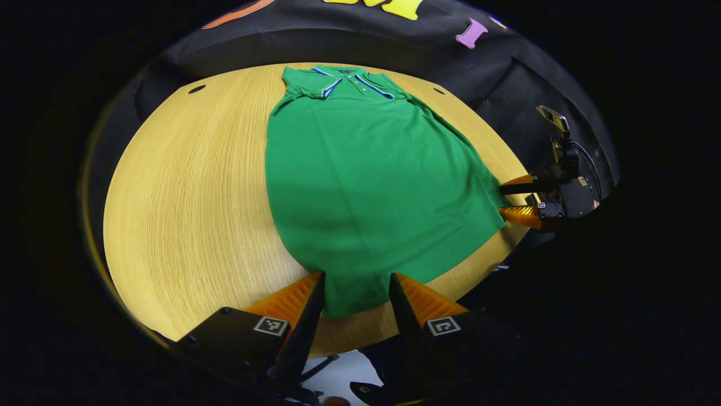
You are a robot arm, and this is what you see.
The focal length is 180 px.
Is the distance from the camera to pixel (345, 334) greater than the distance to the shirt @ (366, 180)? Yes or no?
no
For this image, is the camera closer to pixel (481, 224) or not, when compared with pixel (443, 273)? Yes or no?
no
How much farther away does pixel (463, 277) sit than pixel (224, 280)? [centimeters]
6.0
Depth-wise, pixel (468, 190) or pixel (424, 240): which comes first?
pixel (424, 240)
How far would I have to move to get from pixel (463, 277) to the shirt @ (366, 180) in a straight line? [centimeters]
16.2
